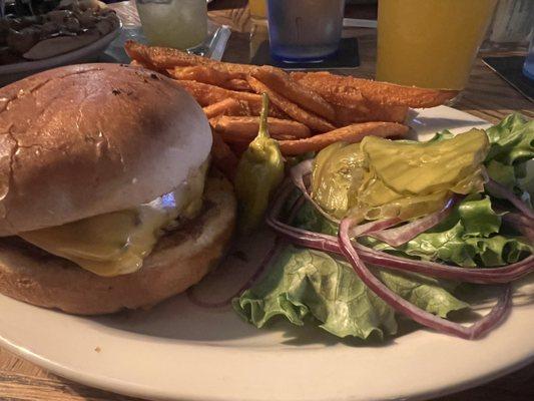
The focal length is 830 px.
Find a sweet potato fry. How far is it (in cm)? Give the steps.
Position in the image: (378, 90)
Edges: (292, 76), (454, 96)
Apparent size = √((454 - 292)² + (96 - 76)²) = 163 px
Physical size ≈ 8.8 cm
Depth = focal length · physical size / apparent size = 830 · 8.8 / 163 = 44.8 cm
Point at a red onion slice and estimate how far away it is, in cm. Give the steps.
Position in the image: (410, 307)
Edges: (340, 245), (488, 331)
Apparent size = √((488 - 340)² + (331 - 245)²) = 171 px
Physical size ≈ 7.0 cm
Depth = focal length · physical size / apparent size = 830 · 7.0 / 171 = 34.0 cm
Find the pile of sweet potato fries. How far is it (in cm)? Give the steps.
Position in the image: (291, 101)
Edges: (134, 62), (450, 98)
Apparent size = √((450 - 134)² + (98 - 62)²) = 318 px
Physical size ≈ 17.1 cm
Depth = focal length · physical size / apparent size = 830 · 17.1 / 318 = 44.6 cm
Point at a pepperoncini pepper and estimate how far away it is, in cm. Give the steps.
Position in the image: (257, 174)
Edges: (247, 232), (265, 93)
Apparent size = √((265 - 247)² + (232 - 93)²) = 140 px
Physical size ≈ 6.8 cm
Depth = focal length · physical size / apparent size = 830 · 6.8 / 140 = 40.3 cm
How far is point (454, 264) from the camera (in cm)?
34.8
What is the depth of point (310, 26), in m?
0.603
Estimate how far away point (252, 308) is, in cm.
35.1
